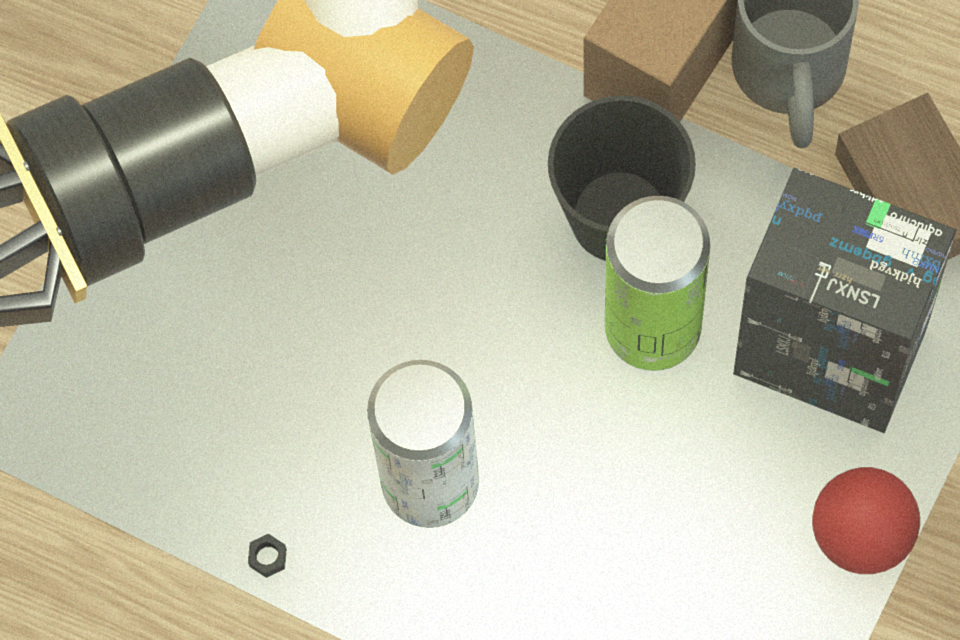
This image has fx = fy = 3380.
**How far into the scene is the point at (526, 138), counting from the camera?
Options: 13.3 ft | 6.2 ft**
6.2 ft

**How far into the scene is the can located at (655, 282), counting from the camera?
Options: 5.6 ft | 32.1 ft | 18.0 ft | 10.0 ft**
5.6 ft

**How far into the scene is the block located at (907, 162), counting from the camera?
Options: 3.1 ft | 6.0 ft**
6.0 ft

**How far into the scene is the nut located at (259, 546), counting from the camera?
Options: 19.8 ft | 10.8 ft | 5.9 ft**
5.9 ft

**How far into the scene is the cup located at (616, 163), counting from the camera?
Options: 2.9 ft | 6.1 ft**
6.1 ft

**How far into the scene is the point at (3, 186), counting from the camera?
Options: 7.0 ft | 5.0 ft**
5.0 ft

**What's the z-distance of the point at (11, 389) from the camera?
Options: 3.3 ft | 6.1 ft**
6.1 ft

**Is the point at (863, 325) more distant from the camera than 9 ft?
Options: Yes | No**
No

